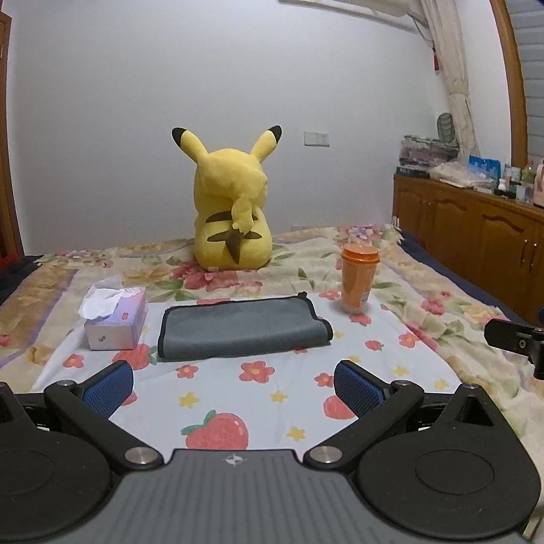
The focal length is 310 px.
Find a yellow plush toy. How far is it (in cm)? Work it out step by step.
Position in the image: (233, 201)
Opposite edges: (226, 148), (229, 270)
Span in pixels = √((229 - 226)² + (270 - 148)²) = 122 px
Real span ≈ 36.0 cm
Distance from the camera = focal length · real span / span in pixels = 310 · 36.0 / 122 = 91.5 cm
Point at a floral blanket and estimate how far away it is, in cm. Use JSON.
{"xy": [439, 319], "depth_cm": 61.7}
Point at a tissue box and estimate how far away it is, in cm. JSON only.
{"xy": [115, 317], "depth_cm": 51.8}
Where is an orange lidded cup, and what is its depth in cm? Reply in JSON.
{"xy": [358, 274], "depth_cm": 59.6}
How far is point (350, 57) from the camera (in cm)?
152.0
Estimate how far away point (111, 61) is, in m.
1.38
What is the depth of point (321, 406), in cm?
39.8
